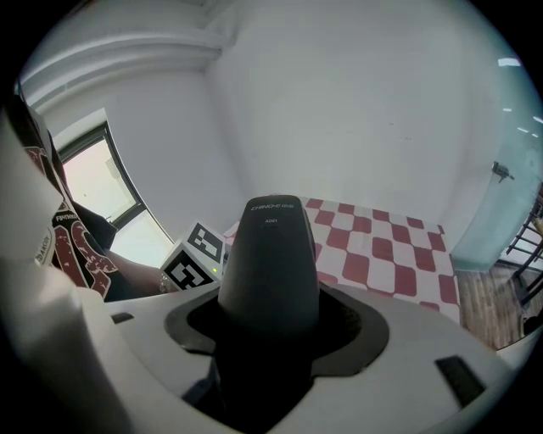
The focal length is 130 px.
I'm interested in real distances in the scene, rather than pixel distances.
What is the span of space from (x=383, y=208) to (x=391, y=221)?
2.326 feet

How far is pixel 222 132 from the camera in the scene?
1.215m

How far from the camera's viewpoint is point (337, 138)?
775mm

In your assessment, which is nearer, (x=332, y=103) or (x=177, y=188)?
(x=332, y=103)

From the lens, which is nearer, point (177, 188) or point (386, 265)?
point (386, 265)

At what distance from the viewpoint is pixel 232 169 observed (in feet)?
4.756

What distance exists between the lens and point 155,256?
111.4cm

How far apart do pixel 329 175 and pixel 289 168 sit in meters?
0.359

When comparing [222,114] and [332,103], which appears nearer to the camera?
[332,103]

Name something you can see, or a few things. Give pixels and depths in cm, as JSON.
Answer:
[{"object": "handset", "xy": [271, 255], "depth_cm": 8.1}]

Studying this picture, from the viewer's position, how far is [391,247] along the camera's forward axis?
293mm

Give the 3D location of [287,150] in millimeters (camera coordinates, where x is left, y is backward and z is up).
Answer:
(-122, -1027, 573)

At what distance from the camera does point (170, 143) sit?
32.99 inches

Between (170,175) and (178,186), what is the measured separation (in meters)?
0.126

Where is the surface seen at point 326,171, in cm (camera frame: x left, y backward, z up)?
(-43.4, -97.2, 37.1)

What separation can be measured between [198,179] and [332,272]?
4.351 feet

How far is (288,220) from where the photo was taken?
0.097 m

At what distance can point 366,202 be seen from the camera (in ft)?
3.031
